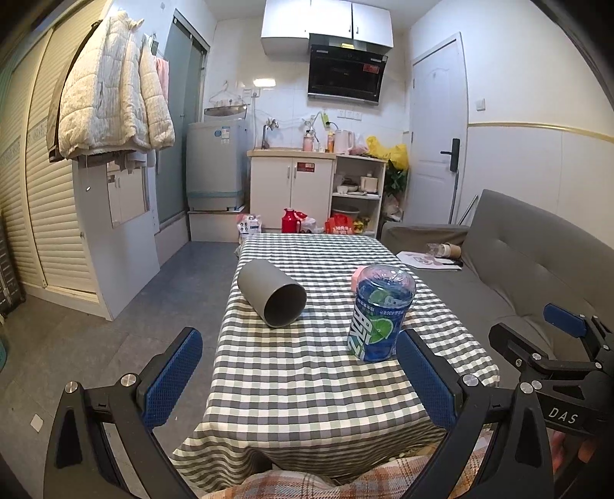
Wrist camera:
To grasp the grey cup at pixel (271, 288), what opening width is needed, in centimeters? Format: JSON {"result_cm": 6.4}
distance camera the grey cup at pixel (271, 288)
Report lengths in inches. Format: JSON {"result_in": 12.1}
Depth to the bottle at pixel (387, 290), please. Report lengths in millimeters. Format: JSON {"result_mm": 242}
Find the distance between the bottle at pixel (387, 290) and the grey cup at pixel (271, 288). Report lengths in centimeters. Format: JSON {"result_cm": 14.6}
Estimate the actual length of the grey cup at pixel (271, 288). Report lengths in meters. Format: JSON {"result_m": 0.114}
